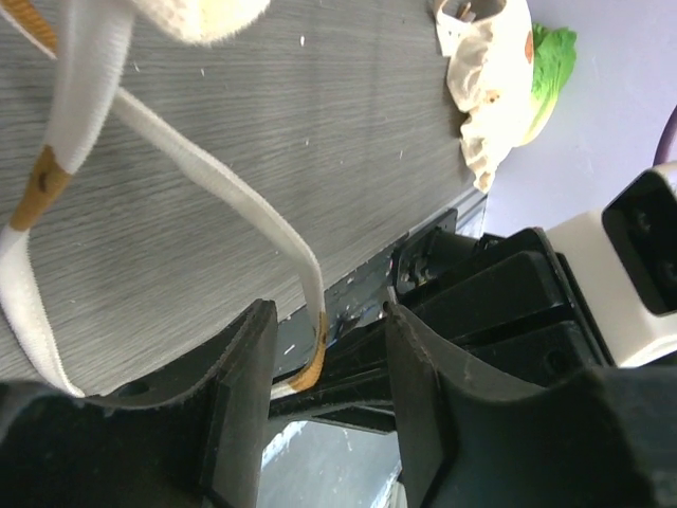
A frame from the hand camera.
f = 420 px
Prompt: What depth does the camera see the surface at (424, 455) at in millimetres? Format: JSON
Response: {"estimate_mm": 80}

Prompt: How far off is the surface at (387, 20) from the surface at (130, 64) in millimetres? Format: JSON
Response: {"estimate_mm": 230}

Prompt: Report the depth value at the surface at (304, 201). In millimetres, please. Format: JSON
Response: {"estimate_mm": 298}

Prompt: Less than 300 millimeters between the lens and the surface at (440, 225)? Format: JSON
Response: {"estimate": false}

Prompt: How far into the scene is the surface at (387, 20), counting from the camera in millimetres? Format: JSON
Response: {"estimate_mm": 329}

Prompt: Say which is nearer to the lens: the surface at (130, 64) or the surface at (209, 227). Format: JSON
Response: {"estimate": "surface at (130, 64)"}

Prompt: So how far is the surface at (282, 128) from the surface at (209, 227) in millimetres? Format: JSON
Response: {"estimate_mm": 79}

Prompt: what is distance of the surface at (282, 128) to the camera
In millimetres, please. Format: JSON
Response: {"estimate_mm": 259}

